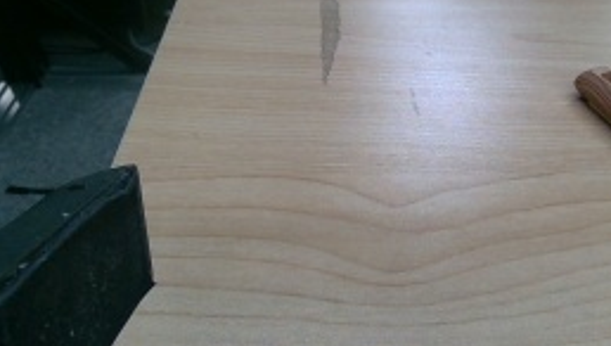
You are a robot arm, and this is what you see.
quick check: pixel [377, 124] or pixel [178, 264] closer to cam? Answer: pixel [178, 264]
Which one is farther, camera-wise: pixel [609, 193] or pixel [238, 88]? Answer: pixel [238, 88]
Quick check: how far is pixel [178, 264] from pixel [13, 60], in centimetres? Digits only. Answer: 133.1
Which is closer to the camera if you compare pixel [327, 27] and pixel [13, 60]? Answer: pixel [327, 27]
